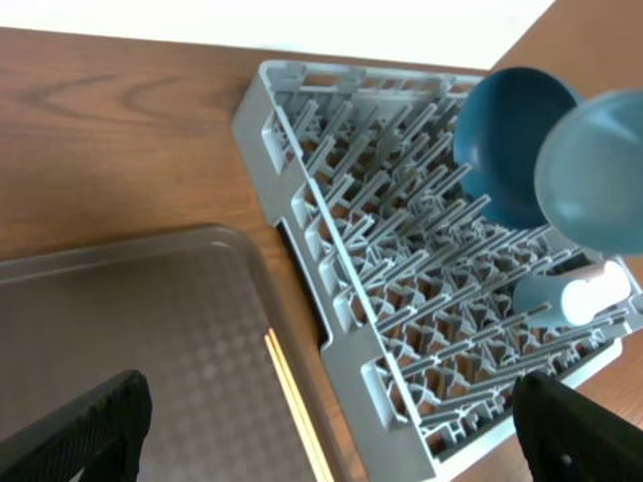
> What is the depth value of the surface at [343, 323]? (in centimetres)
43.3
> Can you tell how much farther the camera is from the surface at [411, 44] than from the surface at [423, 107]? (in centimetres)
11.3
> Could you estimate how far the surface at [106, 98] is from the camera? (in centimetres)
50.3
> So how far away from us is the surface at [141, 358] in this picture? (in centimetres)
39.0
> How distant is the surface at [445, 201] from the surface at [141, 358]? (in centimetres)
47.4
